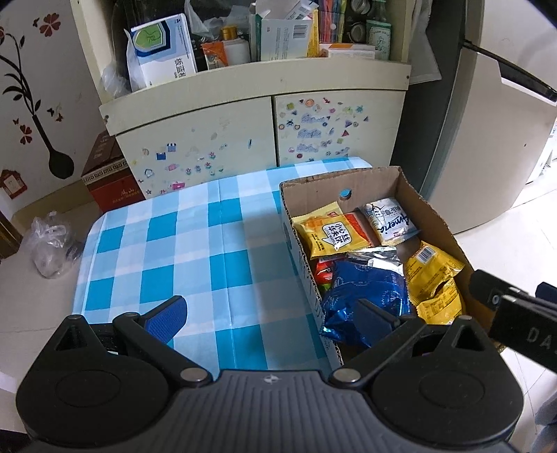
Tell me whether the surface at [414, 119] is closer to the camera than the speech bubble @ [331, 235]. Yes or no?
no

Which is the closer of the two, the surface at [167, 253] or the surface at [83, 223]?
surface at [167, 253]

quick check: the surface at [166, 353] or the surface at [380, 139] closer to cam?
surface at [166, 353]

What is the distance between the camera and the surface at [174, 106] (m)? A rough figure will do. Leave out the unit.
0.34

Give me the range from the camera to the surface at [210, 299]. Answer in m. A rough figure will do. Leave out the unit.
0.32

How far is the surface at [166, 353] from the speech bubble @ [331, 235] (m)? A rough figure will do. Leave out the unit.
0.24

